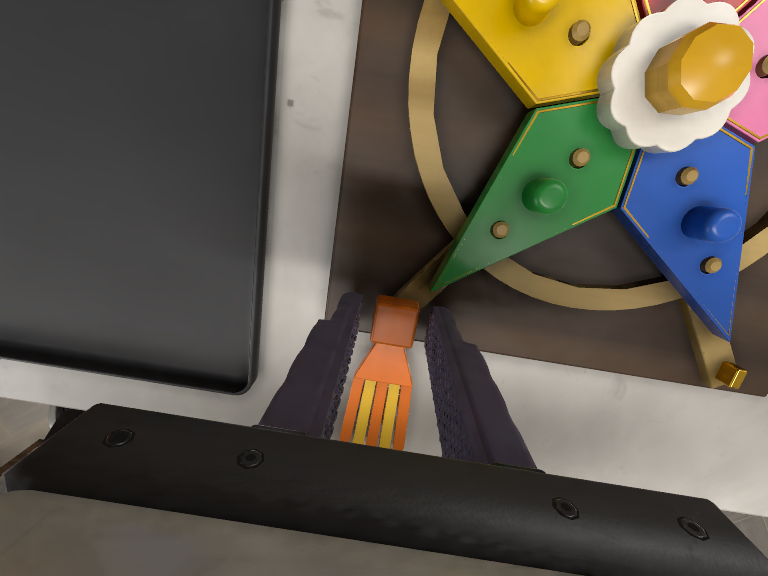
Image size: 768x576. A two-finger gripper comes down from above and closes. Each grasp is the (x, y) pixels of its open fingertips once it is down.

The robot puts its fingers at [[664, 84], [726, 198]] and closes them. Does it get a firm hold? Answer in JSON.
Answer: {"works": false, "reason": "finger_hits_object"}

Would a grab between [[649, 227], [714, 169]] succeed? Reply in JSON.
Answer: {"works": false, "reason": "slips"}

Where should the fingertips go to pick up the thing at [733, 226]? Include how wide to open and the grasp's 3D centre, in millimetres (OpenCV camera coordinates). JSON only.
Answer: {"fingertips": [[686, 261], [717, 181]], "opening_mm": 38, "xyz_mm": [152, -31, 176]}

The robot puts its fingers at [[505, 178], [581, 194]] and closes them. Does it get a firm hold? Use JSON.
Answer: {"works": true}

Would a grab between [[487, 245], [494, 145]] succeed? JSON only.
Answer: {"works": false, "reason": "misses"}

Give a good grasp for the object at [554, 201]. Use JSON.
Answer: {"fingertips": [[530, 235], [550, 154]]}

